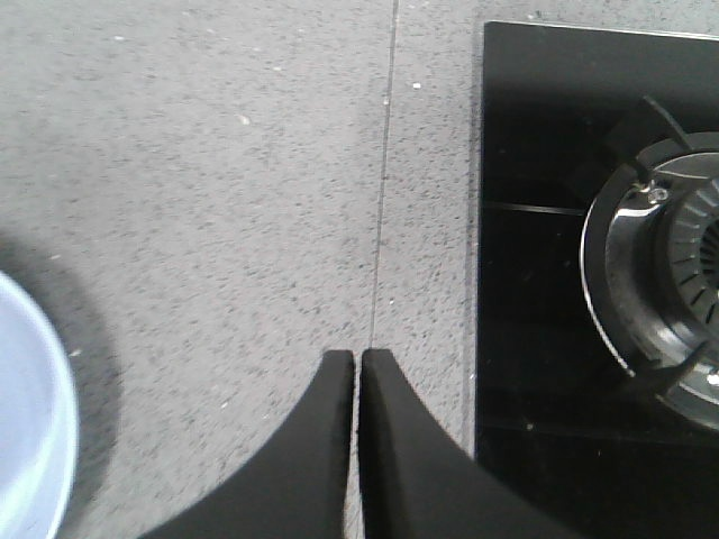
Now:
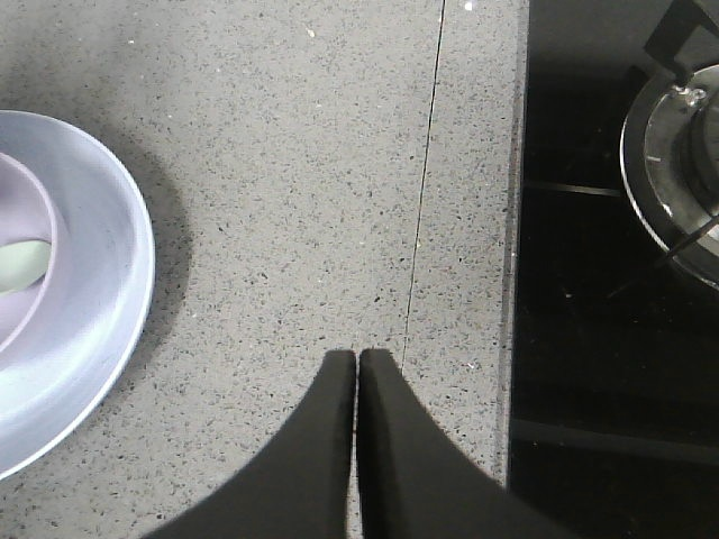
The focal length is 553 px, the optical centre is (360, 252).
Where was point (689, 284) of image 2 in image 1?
[652, 407]
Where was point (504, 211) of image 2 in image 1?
[462, 327]
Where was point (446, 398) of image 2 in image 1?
out of view
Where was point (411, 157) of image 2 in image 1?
[361, 266]
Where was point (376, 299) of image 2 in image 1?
hidden
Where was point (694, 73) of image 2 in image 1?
[655, 168]
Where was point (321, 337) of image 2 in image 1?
hidden
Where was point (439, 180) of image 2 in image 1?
[392, 292]
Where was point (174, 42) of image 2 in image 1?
[91, 131]
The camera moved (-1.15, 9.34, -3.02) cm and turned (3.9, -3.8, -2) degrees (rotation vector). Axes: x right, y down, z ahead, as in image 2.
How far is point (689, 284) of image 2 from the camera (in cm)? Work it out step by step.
Match in image 1: (652, 407)
Lens distortion: small
With the camera's turn undone = (652, 407) rotated by (-3.9, 3.8, 2) degrees = (701, 467)
Parallax in y = 467 - 284 = 183 px
Pixels from centre = 467 - 252 = 215 px
Depth = (focal length * move down - pixels from centre * move ahead) / parallax = (553 * 9.34 - 215 * (-3.02)) / 183 = (5165.02 - (-649.3)) / 183 = 5814.32 / 183 = 31.8 cm
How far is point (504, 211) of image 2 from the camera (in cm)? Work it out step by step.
Match in image 1: (462, 327)
Lens distortion: small
With the camera's turn undone = (462, 327) rotated by (-3.9, 3.8, 2) degrees = (498, 371)
Parallax in y = 371 - 211 = 160 px
Pixels from centre = 371 - 252 = 119 px
Depth = (focal length * move down - pixels from centre * move ahead) / parallax = (553 * 9.34 - 119 * (-3.02)) / 160 = (5165.02 - (-359.38)) / 160 = 5524.4 / 160 = 34.5 cm
